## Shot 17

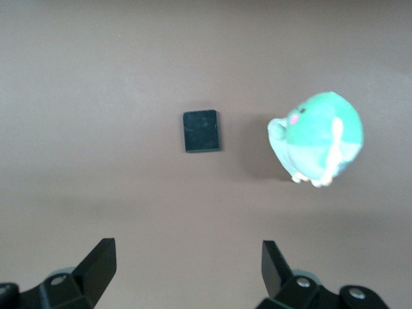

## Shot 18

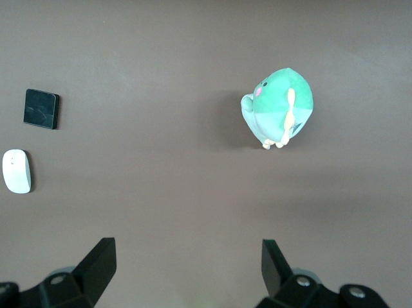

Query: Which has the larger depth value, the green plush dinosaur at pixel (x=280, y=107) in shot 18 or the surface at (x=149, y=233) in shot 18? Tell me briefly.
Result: The surface at (x=149, y=233) in shot 18, I'd say.
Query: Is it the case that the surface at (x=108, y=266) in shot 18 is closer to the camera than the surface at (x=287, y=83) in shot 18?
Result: yes
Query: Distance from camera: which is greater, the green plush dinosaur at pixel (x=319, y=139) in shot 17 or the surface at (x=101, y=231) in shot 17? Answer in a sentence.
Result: The surface at (x=101, y=231) in shot 17 is the farther one.
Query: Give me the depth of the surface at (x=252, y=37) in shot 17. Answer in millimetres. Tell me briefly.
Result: Looks like 497mm.
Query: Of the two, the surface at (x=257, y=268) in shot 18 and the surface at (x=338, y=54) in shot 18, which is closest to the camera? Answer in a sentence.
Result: Pretty sure it's the surface at (x=338, y=54) in shot 18.
